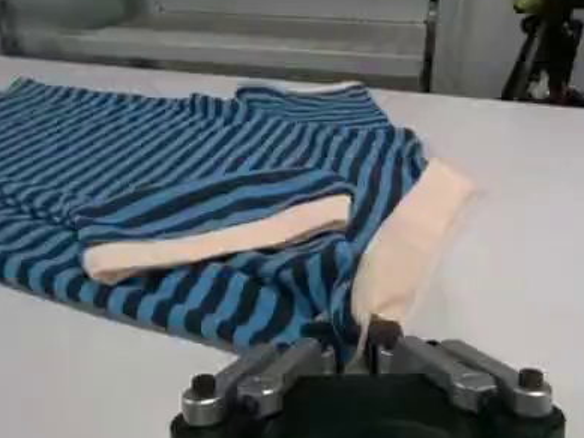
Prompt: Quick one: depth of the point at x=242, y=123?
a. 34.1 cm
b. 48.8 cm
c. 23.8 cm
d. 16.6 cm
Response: b.

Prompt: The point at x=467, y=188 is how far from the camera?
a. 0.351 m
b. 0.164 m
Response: a.

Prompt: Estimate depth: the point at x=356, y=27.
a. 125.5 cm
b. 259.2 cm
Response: a.

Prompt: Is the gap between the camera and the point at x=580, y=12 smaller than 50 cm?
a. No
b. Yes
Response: a.

